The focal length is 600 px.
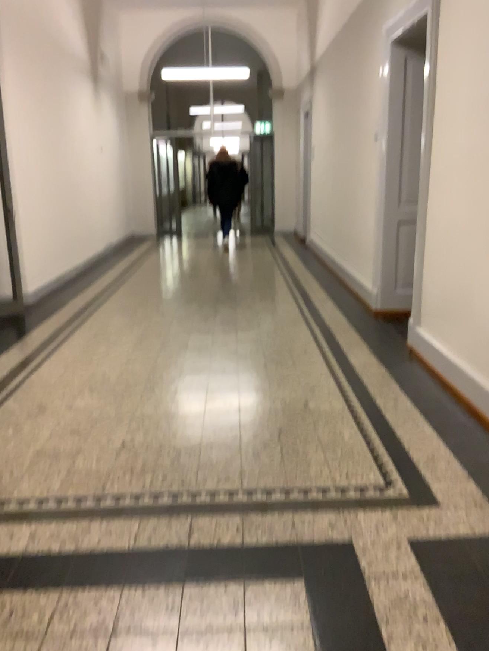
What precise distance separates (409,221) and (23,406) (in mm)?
3222

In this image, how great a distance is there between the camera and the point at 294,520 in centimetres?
233

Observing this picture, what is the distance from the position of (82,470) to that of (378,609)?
1486 mm

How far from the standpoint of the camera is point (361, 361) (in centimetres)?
415

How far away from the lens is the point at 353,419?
10.6ft

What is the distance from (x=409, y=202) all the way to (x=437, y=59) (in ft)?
4.13

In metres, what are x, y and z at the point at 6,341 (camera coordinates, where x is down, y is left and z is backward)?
(0.13, 1.99, -5.00)

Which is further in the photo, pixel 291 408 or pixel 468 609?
pixel 291 408

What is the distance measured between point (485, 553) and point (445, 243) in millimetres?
2011

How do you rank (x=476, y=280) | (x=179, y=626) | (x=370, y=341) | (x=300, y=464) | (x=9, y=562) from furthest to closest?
(x=370, y=341) > (x=476, y=280) > (x=300, y=464) > (x=9, y=562) > (x=179, y=626)

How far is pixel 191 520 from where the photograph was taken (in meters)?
2.34

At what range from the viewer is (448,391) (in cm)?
356

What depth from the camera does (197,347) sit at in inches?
182

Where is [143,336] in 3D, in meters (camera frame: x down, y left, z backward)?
(0.09, 0.84, -4.99)

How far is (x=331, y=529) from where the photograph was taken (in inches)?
89.2

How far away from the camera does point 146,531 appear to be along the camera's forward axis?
2.28m

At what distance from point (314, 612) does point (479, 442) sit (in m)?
1.45

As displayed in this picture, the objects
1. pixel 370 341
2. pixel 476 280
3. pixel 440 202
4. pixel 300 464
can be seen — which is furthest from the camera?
pixel 370 341

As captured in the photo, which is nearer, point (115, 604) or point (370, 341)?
point (115, 604)

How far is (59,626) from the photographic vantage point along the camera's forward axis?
1813mm

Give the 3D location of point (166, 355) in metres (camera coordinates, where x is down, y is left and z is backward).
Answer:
(0.22, 0.58, -4.46)

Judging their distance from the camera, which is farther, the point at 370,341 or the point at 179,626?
the point at 370,341

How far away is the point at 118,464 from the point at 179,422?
0.52 meters
